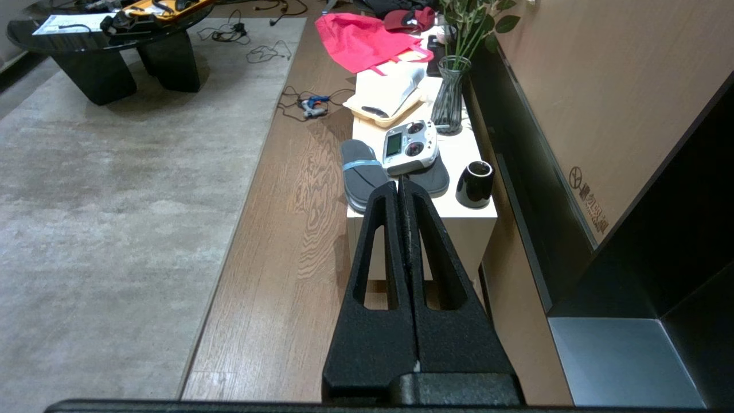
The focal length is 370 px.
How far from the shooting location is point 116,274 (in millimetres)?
1270

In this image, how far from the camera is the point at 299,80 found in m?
2.15

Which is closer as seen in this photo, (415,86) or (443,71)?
(443,71)

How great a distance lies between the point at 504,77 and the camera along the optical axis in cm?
108.5

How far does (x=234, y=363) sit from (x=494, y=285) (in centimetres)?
79.5

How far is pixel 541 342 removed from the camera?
0.78m

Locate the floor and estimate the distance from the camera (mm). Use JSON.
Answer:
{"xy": [287, 229], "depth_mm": 1396}

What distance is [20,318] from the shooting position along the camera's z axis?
1163mm

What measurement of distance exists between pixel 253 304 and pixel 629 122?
109.1cm

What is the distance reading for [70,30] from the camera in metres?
1.62

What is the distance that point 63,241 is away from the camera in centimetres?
137.0

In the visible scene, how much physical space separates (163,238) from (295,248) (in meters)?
0.51

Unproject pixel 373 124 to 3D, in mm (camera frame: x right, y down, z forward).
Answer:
(29, -247, 1167)

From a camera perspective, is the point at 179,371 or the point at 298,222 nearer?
the point at 179,371

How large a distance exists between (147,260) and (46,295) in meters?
0.31

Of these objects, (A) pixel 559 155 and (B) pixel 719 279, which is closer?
(B) pixel 719 279

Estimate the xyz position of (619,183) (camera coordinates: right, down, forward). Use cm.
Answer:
(43.3, -3.2, 61.7)

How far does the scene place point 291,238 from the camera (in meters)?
1.37
